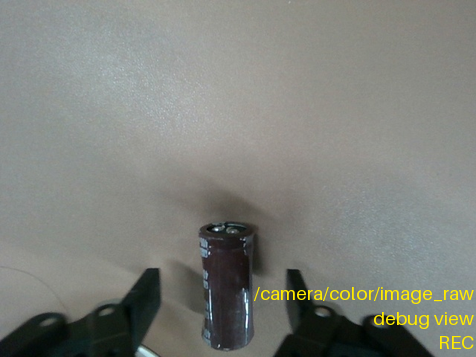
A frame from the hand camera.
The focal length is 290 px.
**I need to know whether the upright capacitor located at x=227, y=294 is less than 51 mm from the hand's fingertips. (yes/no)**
Yes

